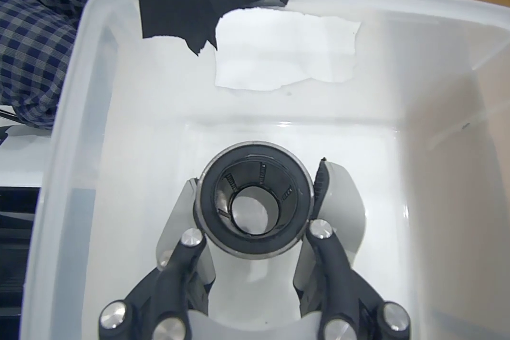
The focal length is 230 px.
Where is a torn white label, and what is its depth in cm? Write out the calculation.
Pixel: (267, 49)
Edges: (218, 46), (354, 54)
Size in the image = sqrt((354 - 218)**2 + (54 - 46)**2) = 136 px
True size ~ 7.0 cm
Distance = focal length * true size / size in the image = 230 * 7.0 / 136 = 11.8 cm
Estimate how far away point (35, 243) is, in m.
0.065
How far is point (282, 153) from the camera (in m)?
0.110
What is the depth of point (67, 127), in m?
0.075
